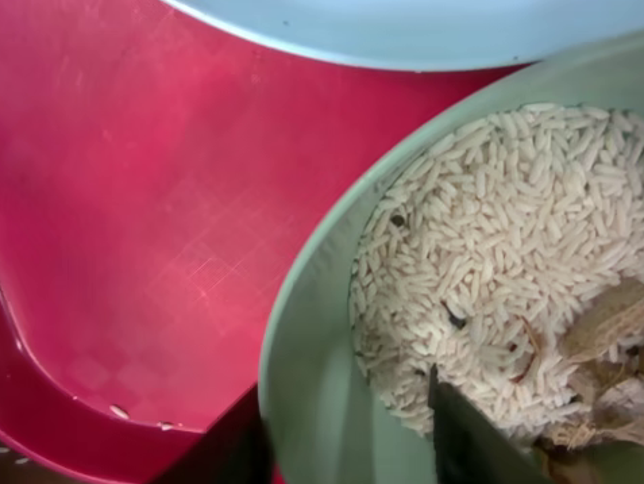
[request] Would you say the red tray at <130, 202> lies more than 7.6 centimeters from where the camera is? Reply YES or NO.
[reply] YES
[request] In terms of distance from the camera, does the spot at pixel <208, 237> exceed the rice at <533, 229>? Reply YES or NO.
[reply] YES
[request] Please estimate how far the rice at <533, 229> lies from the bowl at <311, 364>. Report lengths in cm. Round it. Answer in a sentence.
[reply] A straight line from the rice at <533, 229> to the bowl at <311, 364> would be 6 centimeters long.
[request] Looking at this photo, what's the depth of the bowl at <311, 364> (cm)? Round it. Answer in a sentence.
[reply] Seen from the camera, the bowl at <311, 364> lies at a depth of 9 centimeters.
